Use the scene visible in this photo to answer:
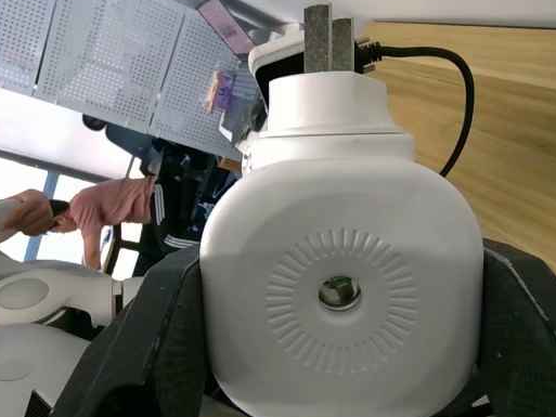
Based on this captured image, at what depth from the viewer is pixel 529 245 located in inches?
13.69

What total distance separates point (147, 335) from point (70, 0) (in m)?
1.531

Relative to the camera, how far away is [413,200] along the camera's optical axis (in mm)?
79

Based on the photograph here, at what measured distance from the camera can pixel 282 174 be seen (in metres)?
0.080

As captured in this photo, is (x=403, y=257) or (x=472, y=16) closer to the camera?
(x=403, y=257)

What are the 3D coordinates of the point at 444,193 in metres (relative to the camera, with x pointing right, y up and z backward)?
(0.032, 0.003, -0.079)

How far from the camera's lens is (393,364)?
84 mm

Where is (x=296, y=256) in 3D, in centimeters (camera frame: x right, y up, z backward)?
(0.4, -0.9, -8.2)

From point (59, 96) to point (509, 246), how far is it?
1.593 meters

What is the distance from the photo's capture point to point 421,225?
79 mm

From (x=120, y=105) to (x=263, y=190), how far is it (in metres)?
1.540

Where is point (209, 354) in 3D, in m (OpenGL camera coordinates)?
(-0.014, -0.031, -0.088)

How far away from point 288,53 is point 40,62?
1.415 metres

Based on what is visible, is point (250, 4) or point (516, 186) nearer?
point (516, 186)

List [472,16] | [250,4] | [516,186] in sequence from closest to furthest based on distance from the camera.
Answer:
1. [516,186]
2. [472,16]
3. [250,4]

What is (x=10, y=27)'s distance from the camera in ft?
4.247

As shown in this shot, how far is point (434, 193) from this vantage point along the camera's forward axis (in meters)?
0.079

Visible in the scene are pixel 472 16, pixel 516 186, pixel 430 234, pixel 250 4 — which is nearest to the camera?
pixel 430 234

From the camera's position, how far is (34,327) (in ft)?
1.035

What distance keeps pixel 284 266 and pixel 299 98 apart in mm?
36

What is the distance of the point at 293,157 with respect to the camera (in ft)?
0.291

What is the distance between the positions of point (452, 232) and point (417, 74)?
1.700 feet
